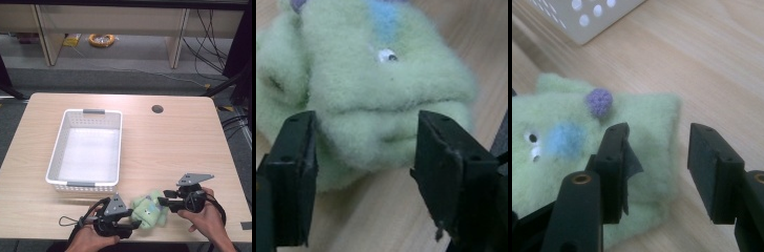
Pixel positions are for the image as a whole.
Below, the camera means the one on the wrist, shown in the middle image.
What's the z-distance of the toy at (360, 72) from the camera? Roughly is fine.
11 cm
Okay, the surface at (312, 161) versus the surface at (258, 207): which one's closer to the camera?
the surface at (258, 207)
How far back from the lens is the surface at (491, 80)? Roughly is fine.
20 cm
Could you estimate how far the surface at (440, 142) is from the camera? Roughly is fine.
8 cm
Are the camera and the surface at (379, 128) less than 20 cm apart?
yep
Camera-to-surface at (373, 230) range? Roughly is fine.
13 cm
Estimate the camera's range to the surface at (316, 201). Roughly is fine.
13 cm
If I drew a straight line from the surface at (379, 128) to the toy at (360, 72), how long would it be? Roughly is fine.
2 cm
